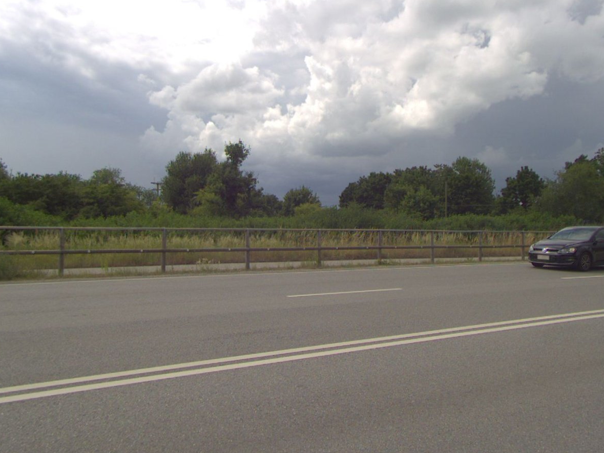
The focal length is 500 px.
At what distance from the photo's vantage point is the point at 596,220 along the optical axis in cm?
3697

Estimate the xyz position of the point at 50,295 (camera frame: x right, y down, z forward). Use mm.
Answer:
(-4496, 1181, 8754)

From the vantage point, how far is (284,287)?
33.8 ft

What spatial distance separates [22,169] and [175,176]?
25.6 m

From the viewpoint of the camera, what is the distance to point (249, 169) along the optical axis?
41.3 meters

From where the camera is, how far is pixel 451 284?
11712 mm

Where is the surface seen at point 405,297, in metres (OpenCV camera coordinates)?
(1.93, 1.27, 9.63)

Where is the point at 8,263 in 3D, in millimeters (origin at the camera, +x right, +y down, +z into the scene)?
(-7000, 851, 11605)

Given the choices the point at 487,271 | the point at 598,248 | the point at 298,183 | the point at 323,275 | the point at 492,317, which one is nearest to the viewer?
the point at 492,317

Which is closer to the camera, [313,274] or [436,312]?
[436,312]

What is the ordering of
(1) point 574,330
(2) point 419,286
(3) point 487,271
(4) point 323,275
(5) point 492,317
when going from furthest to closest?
(3) point 487,271, (4) point 323,275, (2) point 419,286, (5) point 492,317, (1) point 574,330

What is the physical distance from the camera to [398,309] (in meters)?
8.19

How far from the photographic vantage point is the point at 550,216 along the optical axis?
35.1m

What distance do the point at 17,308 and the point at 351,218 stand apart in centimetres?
2207

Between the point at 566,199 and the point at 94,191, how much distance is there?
36.4 metres

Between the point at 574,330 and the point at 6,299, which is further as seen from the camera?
the point at 6,299

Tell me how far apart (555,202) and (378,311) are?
38542mm

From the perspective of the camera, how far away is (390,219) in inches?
1199

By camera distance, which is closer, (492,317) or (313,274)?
(492,317)

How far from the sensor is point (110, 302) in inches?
318

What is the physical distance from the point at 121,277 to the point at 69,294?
2236 mm

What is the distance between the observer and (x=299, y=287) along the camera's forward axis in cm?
1049

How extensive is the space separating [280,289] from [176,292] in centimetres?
210
